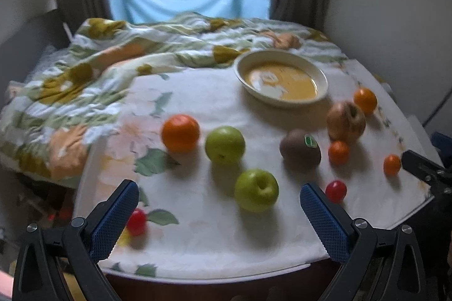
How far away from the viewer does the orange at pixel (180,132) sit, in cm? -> 25.4cm or so.
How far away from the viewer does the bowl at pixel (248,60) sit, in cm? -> 41.7cm or so.
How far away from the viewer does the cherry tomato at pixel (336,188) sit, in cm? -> 20.8cm or so.
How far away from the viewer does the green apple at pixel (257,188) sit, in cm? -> 19.4cm or so.
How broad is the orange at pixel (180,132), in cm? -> roughly 5.4cm
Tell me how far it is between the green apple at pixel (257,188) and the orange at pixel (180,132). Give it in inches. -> The distance is about 4.9in.
